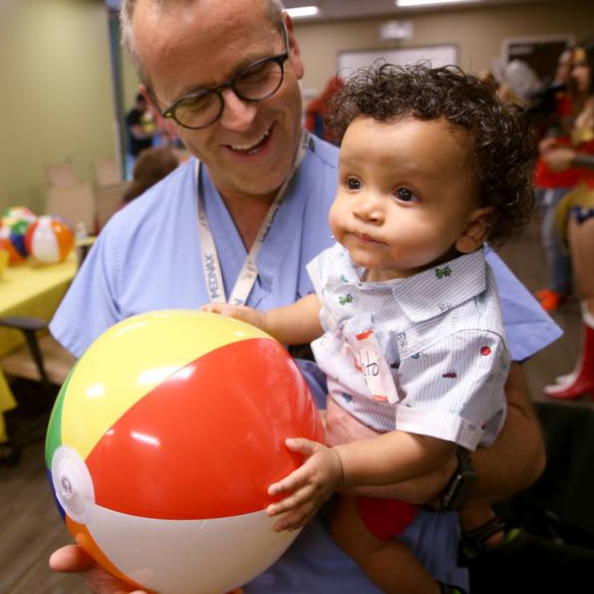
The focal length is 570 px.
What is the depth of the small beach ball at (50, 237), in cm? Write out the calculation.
Opposite edges: (25, 239), (75, 239)
Real span ≈ 27.8 cm
Span in the image = 75 - 25 = 50 px
Distance from the camera = focal length · real span / span in the image = 570 · 27.8 / 50 = 316.9 cm
